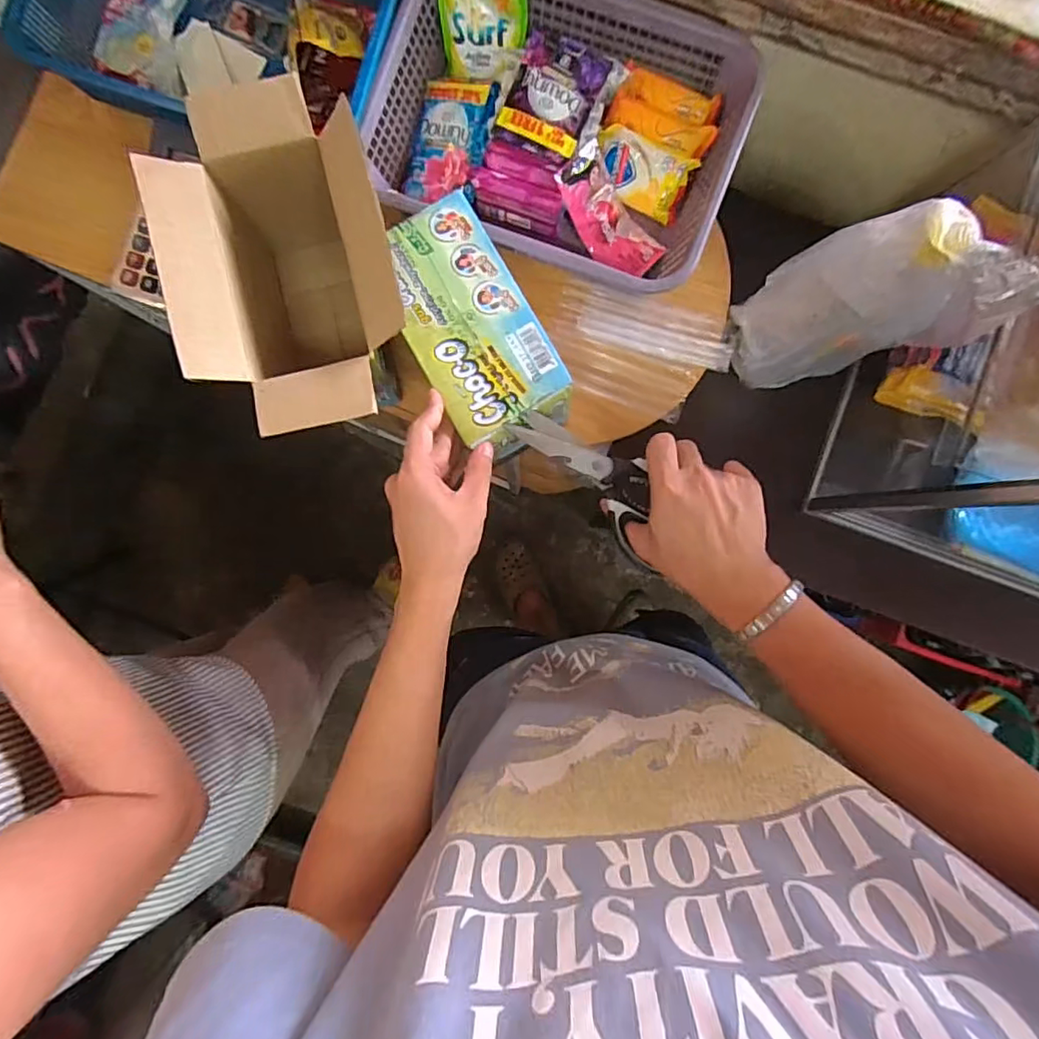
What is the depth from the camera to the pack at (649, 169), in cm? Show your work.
Opposite edges: (598, 135), (690, 180)
Actual span across the line of sight ≈ 10.7 cm
Span in pixels = √((690 − 598)² + (180 − 135)²) = 102 px
Focal length ≈ 560 px
Depth = focal length × actual span ÷ span in pixels = 560 × 10.7 ÷ 102 = 58.7 cm
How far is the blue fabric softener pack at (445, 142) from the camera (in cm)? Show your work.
Opposite edges: (462, 81), (432, 203)
Actual span across the line of sight ≈ 13.1 cm
Span in pixels = √((462 − 432)² + (203 − 81)²) = 126 px
Depth = focal length × actual span ÷ span in pixels = 560 × 13.1 ÷ 126 = 58.2 cm
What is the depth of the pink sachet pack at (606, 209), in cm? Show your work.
Opposite edges: (569, 159), (642, 276)
Actual span across the line of sight ≈ 14.4 cm
Span in pixels = √((642 − 569)² + (276 − 159)²) = 138 px
Depth = focal length × actual span ÷ span in pixels = 560 × 14.4 ÷ 138 = 58.4 cm
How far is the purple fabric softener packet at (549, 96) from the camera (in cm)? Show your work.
Opposite edges: (582, 44), (534, 149)
Actual span across the line of sight ≈ 11.4 cm
Span in pixels = √((582 − 534)² + (149 − 44)²) = 115 px
Depth = focal length × actual span ÷ span in pixels = 560 × 11.4 ÷ 115 = 55.5 cm
